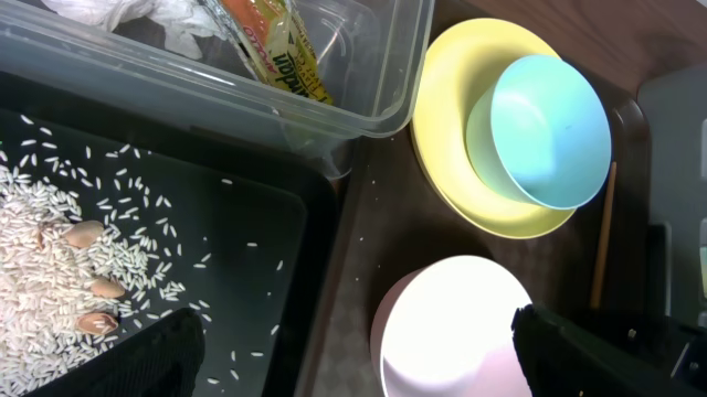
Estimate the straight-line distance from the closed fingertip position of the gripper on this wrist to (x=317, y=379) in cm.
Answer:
16.3

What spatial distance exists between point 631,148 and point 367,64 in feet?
0.973

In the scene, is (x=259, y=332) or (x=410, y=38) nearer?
(x=410, y=38)

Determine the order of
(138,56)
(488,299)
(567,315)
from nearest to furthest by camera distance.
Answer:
(138,56)
(488,299)
(567,315)

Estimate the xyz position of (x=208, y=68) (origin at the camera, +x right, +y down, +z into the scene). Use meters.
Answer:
(-0.057, -0.050, 0.136)

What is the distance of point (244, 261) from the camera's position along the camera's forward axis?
0.747 feet

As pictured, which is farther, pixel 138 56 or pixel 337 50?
pixel 337 50

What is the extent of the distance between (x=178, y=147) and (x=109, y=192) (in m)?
0.047

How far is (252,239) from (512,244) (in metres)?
0.212

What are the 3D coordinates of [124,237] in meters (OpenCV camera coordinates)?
(-0.134, 0.022, 0.206)

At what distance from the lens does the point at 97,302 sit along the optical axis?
0.196 meters

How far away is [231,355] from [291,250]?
0.239 ft

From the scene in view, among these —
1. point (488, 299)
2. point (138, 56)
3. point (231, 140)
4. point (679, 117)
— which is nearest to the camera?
point (138, 56)

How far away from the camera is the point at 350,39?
0.275m

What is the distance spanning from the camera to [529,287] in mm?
303

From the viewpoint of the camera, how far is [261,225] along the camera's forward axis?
234mm

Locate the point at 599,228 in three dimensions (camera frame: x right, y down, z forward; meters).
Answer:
(0.232, 0.028, 0.340)

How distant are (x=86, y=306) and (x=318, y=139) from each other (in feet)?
0.521

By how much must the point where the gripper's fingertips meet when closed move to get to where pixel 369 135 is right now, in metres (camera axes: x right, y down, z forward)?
(0.007, -0.063, 0.068)

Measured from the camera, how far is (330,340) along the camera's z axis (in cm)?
24.0

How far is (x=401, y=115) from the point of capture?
164 millimetres

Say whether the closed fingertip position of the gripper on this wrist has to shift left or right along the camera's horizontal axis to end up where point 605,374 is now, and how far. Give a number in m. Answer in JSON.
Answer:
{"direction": "right", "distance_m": 0.045}

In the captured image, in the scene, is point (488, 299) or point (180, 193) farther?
point (488, 299)

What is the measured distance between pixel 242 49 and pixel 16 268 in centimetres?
17.2

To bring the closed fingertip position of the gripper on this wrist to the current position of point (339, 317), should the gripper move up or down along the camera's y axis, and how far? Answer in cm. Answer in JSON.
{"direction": "down", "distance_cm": 4.6}

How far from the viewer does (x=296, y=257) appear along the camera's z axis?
0.239 meters

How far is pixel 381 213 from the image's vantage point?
26.5 cm
